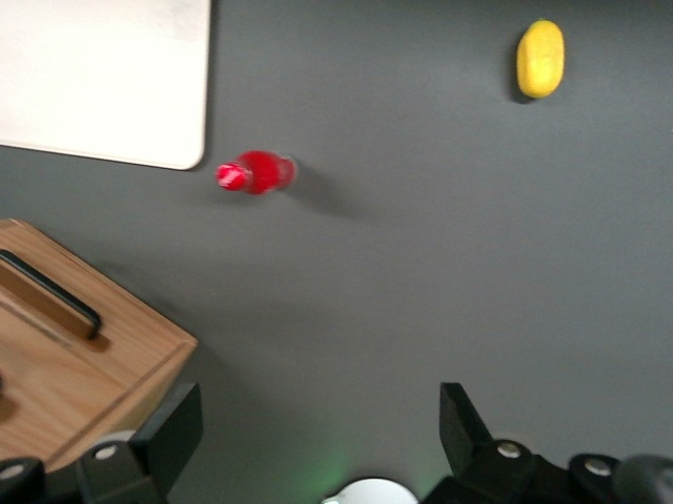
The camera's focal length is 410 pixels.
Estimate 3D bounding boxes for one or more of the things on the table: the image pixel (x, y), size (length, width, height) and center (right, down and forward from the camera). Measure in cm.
- red bottle: [256, 171], [4.8, 4.4, 17.9], [-8.1, -9.6, 48.1] cm

